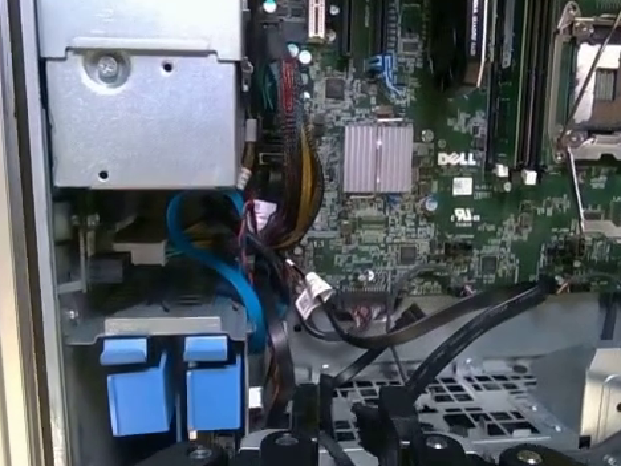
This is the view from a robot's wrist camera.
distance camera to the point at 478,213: 35.0 centimetres
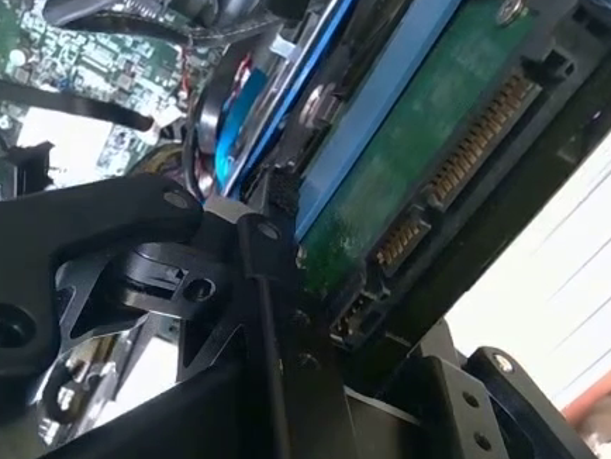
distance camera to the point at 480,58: 9.7 centimetres
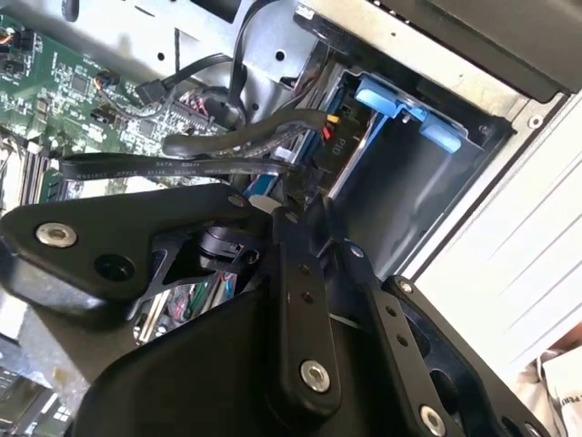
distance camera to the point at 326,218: 13.1 centimetres
